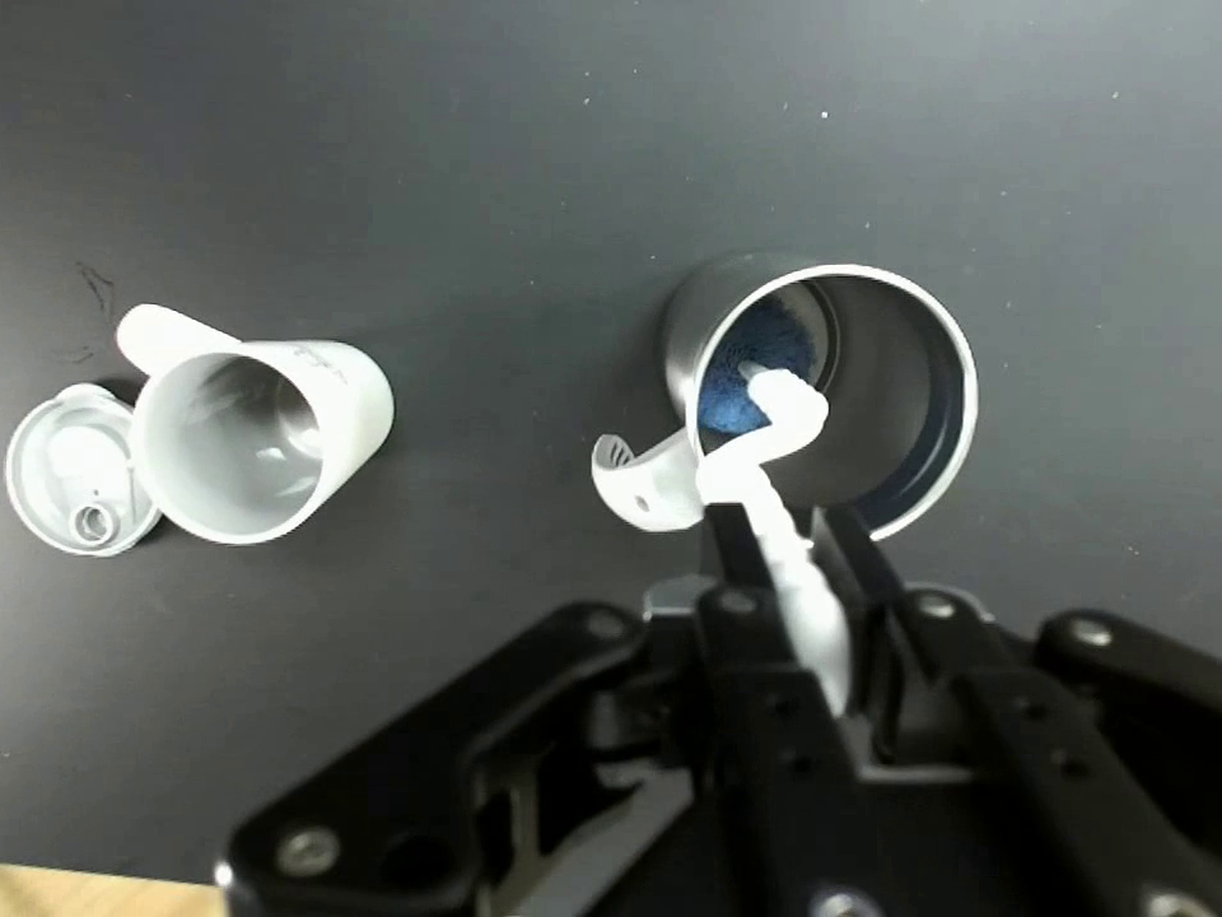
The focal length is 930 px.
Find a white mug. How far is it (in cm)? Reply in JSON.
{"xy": [264, 412], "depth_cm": 49.8}
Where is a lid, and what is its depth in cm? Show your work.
Location: (83, 504)
Opposite edges: (55, 398), (98, 555)
Apparent size = sqrt((98 - 55)^2 + (555 - 398)^2) = 163 px
True size ≈ 8.9 cm
Depth = focal length * true size / apparent size = 930 * 8.9 / 163 = 50.8 cm
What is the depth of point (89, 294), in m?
0.51
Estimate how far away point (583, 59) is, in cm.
47.4
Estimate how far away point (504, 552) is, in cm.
53.2
